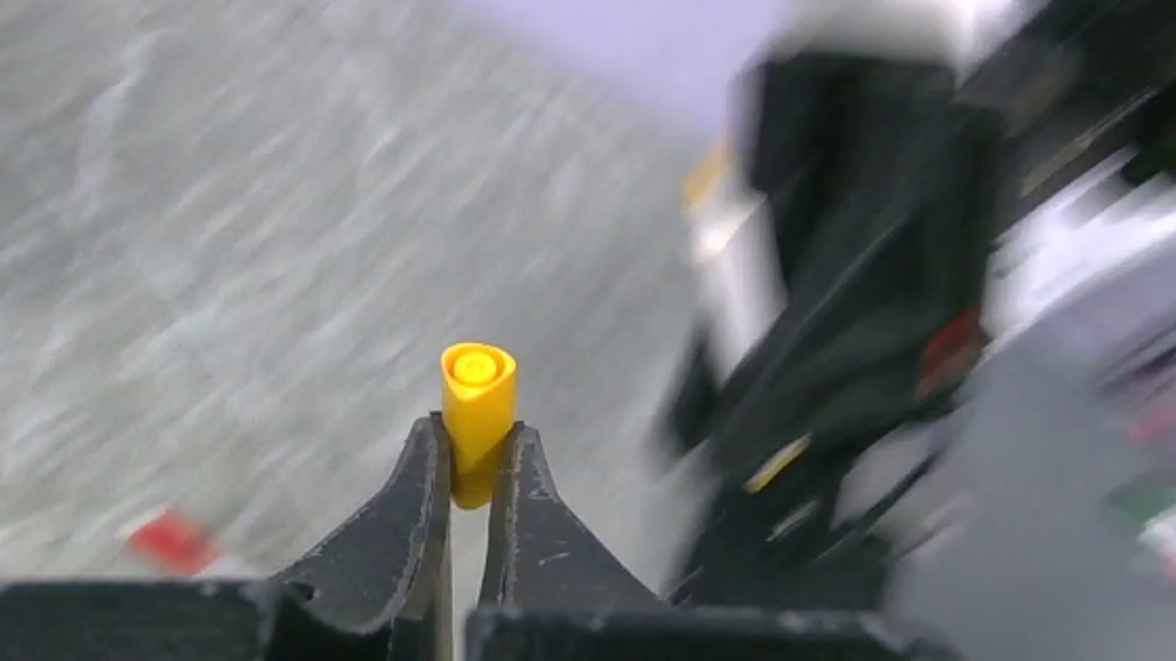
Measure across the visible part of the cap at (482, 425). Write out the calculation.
Physical size ≈ 1.1 cm
Opposite edges: (444, 425), (512, 425)
Size in the image = 512 − 444 = 68 px
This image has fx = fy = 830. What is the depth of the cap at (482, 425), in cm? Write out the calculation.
Depth = focal length × physical size / size in the image = 830 × 1.1 / 68 = 13.4 cm
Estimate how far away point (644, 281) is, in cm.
59.7
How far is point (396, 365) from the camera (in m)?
0.493
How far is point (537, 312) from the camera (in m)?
0.549
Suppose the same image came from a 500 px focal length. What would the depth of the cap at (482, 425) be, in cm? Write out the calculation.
Depth = focal length × physical size / size in the image = 500 × 1.1 / 68 = 8.1 cm
